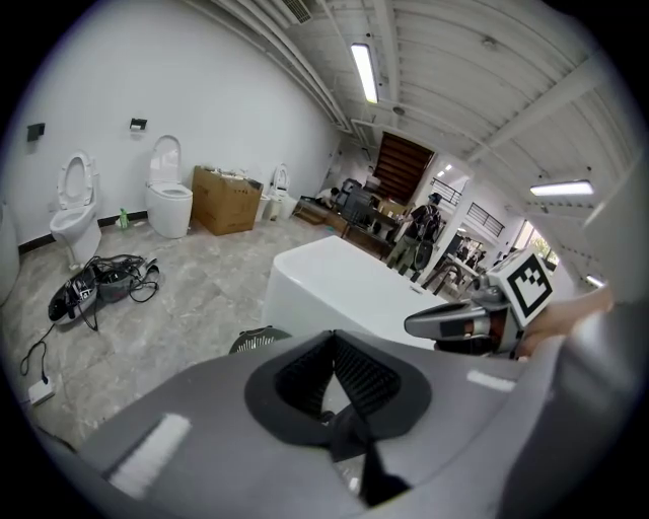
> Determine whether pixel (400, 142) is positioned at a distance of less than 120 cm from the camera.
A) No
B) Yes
A)
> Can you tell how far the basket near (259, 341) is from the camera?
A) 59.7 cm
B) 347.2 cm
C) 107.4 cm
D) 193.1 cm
A)
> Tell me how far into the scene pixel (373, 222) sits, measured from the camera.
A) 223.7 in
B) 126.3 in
B)
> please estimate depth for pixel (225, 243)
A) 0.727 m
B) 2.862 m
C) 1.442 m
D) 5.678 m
C)
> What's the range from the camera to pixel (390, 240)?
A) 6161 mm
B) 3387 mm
B)
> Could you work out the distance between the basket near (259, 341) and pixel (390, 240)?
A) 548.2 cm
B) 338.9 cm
B)
